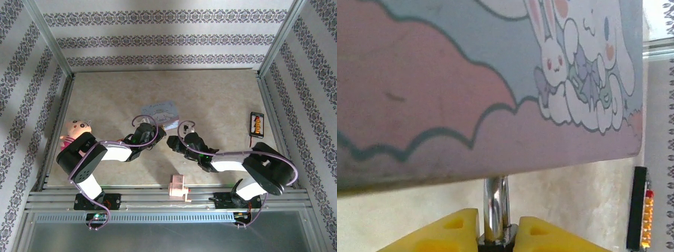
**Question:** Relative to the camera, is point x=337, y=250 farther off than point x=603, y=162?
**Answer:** No.

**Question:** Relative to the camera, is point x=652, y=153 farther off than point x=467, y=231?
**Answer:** Yes.

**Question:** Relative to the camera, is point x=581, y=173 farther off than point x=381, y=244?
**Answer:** Yes.

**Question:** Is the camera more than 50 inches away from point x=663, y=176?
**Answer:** No.

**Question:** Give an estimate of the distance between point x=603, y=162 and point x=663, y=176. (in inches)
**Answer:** Straight line: 14.3 inches.

